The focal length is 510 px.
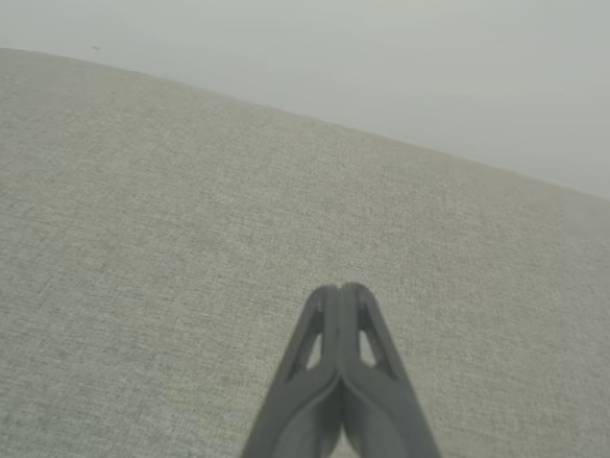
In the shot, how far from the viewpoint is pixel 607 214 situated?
1.390 feet

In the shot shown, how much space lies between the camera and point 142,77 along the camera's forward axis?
488 mm

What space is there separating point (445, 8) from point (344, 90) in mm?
158

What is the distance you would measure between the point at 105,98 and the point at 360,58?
34.0 cm

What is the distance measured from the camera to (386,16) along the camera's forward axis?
0.620 meters

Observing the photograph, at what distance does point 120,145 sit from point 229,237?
0.119 m

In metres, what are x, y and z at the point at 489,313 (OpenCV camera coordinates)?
(0.105, 0.048, 0.278)

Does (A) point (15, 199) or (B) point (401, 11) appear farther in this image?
(B) point (401, 11)

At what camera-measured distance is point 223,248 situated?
0.286 meters

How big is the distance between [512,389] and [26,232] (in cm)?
25.6

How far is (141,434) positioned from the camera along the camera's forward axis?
0.195 meters

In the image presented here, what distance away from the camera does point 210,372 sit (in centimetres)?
22.0

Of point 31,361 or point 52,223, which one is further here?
point 52,223

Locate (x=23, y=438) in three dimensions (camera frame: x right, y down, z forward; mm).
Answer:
(-100, 75, 188)

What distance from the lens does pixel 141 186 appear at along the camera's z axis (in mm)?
322

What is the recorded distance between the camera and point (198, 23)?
0.676 meters

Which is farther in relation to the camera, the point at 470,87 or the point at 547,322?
the point at 470,87

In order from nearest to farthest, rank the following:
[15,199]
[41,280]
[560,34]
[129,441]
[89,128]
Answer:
1. [129,441]
2. [41,280]
3. [15,199]
4. [89,128]
5. [560,34]

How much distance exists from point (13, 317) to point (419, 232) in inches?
9.02

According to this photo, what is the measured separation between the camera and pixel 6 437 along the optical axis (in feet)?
0.615

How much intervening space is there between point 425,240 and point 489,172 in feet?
0.532

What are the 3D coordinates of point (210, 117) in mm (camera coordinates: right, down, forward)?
(-75, -91, 433)

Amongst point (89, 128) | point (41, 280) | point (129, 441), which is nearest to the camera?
point (129, 441)
